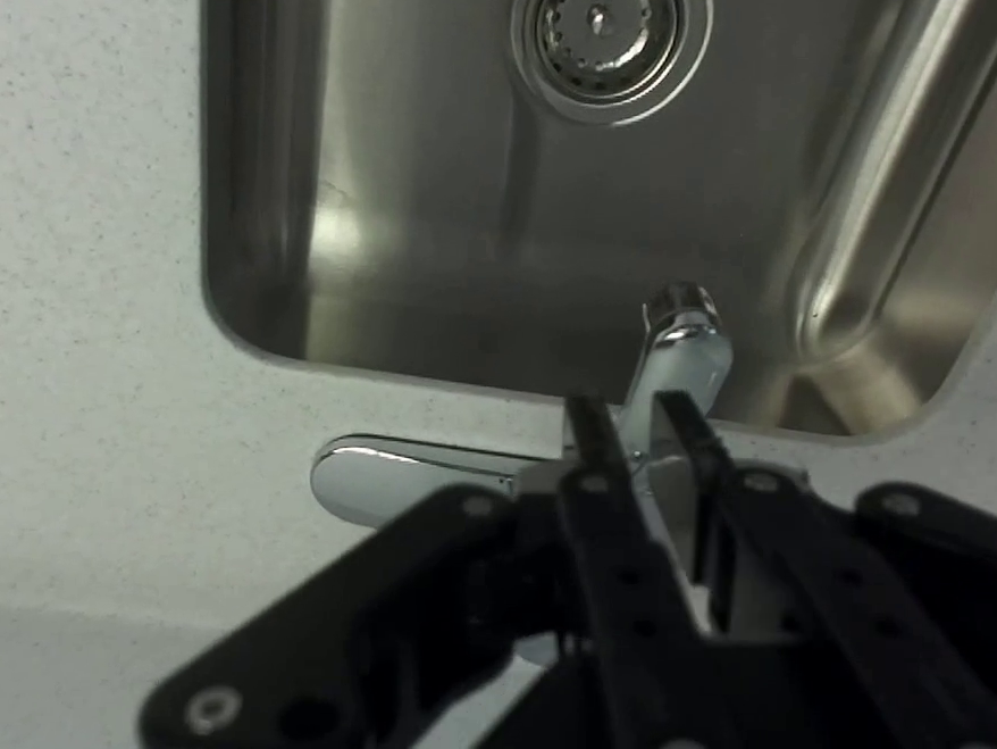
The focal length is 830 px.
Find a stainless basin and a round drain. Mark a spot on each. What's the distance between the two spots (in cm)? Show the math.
Stainless basin: pixel (541, 122), depth: about 51.7 cm
Round drain: pixel (611, 0), depth: about 48.7 cm
Offset across the image: about 7.4 cm
Depth offset = 51.7 - 48.7 = 3.0 cm
Total distance = sqrt(offset across the image^2 + depth offset^2) = sqrt(7.4^2 + 3.0^2) = 8.0 cm
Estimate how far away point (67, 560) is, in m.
0.492
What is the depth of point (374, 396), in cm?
43.2
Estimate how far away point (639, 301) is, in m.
0.567
